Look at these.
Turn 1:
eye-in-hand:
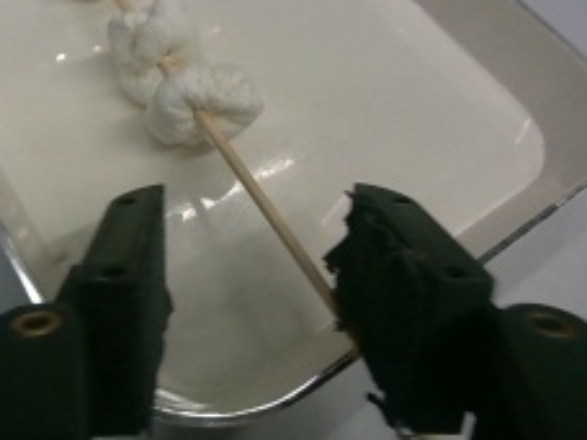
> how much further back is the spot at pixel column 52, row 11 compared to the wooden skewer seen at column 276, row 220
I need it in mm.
approximately 24 millimeters
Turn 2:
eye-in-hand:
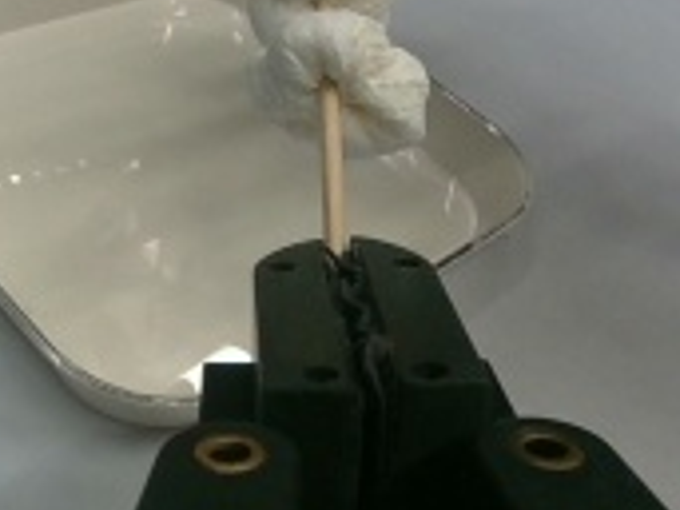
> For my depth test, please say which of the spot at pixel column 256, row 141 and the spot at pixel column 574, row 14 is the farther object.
the spot at pixel column 574, row 14
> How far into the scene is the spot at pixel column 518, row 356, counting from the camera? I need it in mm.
approximately 222 millimeters
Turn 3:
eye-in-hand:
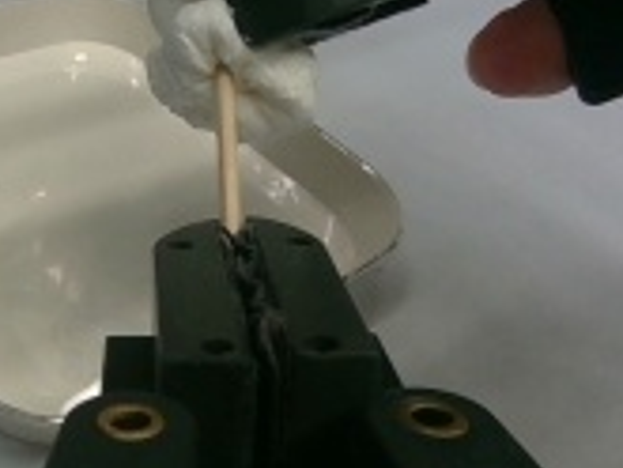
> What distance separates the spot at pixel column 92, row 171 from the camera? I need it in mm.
approximately 245 millimeters
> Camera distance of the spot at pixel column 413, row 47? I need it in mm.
approximately 388 millimeters
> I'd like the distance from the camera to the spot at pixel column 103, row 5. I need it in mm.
approximately 294 millimeters
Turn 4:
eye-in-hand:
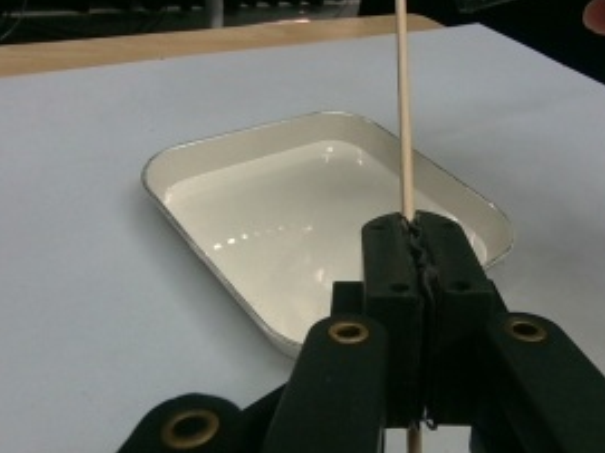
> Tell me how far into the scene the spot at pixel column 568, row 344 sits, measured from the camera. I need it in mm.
approximately 65 millimeters
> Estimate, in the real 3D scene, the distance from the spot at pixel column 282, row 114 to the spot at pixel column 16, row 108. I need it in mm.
approximately 159 millimeters
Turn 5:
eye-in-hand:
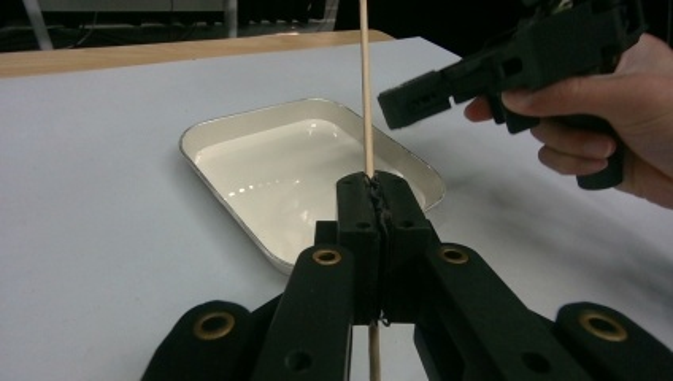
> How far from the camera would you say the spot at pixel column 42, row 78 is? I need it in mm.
approximately 286 millimeters
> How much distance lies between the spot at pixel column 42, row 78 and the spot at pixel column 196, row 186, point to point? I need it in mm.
approximately 187 millimeters
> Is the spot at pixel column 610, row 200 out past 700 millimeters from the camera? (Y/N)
N
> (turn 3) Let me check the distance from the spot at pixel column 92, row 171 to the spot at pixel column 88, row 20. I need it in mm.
approximately 77 millimeters
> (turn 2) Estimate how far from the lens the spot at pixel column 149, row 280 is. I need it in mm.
approximately 202 millimeters
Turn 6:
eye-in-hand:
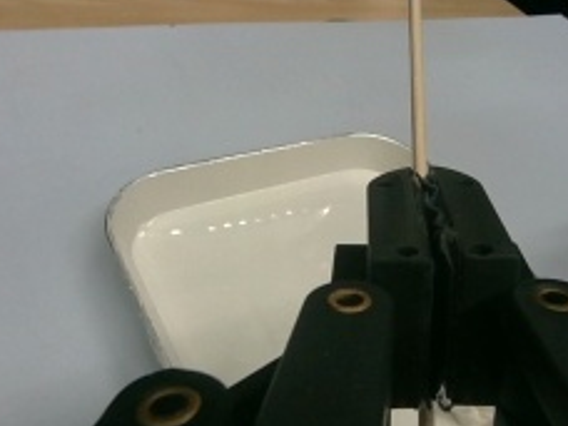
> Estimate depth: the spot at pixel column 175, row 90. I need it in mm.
approximately 299 millimeters
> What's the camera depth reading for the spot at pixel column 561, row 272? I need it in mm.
approximately 252 millimeters
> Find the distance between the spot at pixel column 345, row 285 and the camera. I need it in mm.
approximately 75 millimeters
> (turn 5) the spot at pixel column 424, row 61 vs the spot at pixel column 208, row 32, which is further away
the spot at pixel column 208, row 32
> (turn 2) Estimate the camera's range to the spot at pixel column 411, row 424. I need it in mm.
approximately 79 millimeters
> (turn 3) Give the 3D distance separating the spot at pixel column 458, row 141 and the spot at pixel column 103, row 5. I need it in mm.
approximately 146 millimeters
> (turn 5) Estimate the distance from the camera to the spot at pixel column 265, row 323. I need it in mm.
approximately 64 millimeters
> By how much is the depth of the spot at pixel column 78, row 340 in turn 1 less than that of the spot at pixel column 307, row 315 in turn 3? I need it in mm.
26 millimeters
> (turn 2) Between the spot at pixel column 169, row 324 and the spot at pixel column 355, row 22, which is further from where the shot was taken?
the spot at pixel column 169, row 324
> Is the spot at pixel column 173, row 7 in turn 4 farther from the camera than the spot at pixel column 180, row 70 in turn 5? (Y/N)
Y
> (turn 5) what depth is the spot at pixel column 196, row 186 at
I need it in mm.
approximately 229 millimeters
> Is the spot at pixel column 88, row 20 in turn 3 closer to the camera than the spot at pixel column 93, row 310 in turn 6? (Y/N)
N
